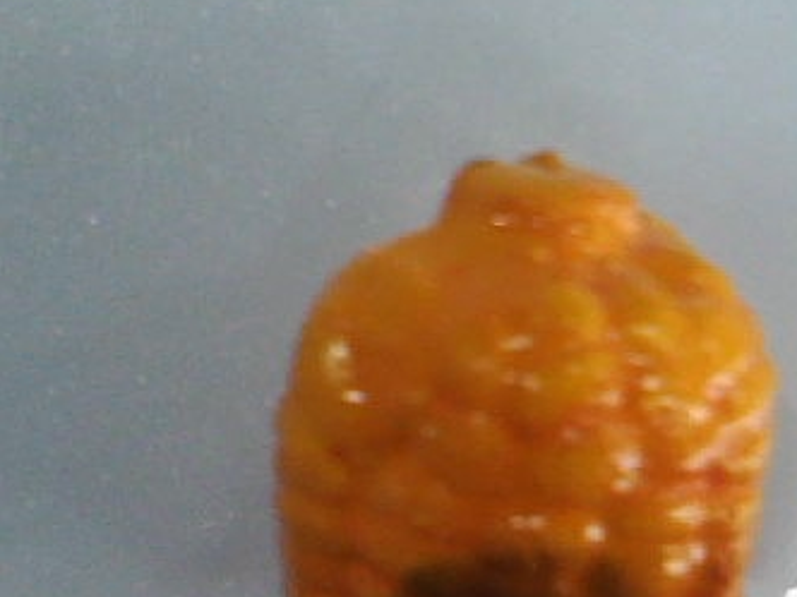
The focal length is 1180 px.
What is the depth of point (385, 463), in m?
0.090
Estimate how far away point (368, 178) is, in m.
0.130
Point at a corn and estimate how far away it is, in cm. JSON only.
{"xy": [524, 427], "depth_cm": 8.8}
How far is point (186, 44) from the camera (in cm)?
12.6
